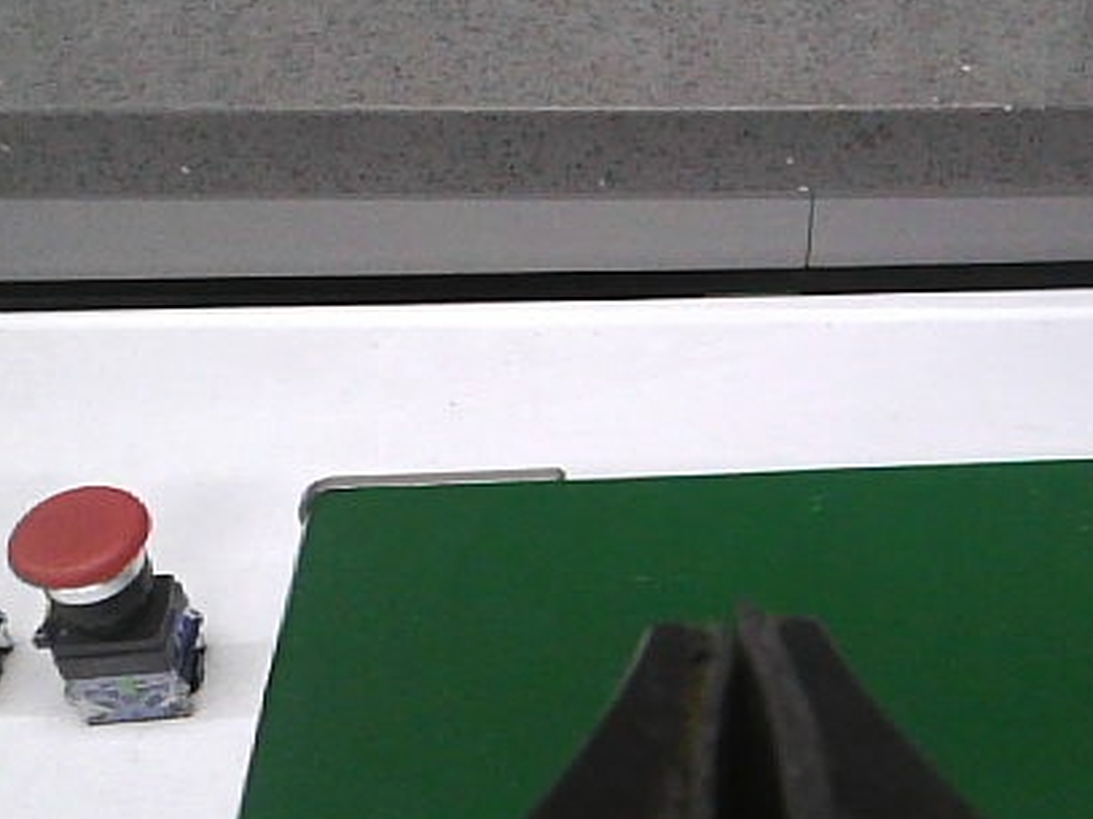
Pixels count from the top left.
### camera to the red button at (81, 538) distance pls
The red button at (81, 538) appears at a camera distance of 38.2 cm.

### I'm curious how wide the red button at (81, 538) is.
The physical width of the red button at (81, 538) comes out to 3.7 cm.

